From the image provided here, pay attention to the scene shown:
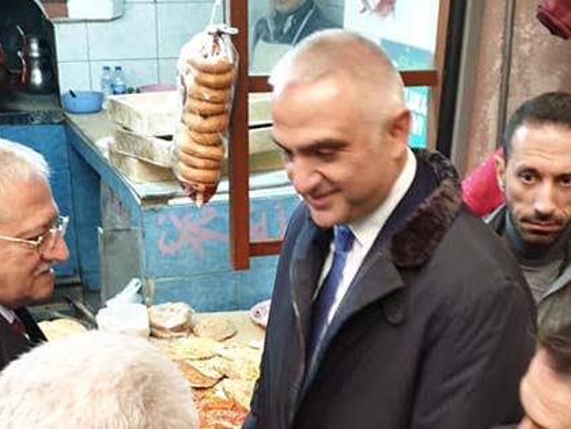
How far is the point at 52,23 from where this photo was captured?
464 centimetres

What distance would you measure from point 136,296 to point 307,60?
2.14 meters

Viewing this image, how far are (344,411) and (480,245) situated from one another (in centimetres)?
39

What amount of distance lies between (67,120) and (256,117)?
208 cm

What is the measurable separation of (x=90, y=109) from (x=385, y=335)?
3671 millimetres

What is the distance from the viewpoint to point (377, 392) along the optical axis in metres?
1.30

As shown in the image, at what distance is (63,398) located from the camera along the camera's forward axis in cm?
103

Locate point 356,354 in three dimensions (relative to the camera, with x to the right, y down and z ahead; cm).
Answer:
(13, 25, 131)

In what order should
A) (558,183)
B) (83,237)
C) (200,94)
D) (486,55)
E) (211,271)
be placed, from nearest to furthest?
(558,183) → (200,94) → (486,55) → (211,271) → (83,237)

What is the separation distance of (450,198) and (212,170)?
1.08 m

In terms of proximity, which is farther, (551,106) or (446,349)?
(551,106)

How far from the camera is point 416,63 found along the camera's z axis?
2.65 meters

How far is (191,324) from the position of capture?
264cm

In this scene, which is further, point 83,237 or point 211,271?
point 83,237

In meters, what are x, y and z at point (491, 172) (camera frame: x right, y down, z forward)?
(0.62, -0.13, 2.23)

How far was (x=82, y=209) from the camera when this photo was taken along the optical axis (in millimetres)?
4637

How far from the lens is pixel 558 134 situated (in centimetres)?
176

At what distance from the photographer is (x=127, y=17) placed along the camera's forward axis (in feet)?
15.7

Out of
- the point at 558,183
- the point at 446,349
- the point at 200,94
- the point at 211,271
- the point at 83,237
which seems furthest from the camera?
the point at 83,237

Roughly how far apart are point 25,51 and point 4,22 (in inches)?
13.5

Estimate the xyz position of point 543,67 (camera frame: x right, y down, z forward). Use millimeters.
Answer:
(936, -534, 2703)

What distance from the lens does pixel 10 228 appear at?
1.47 m

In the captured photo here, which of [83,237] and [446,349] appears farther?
[83,237]
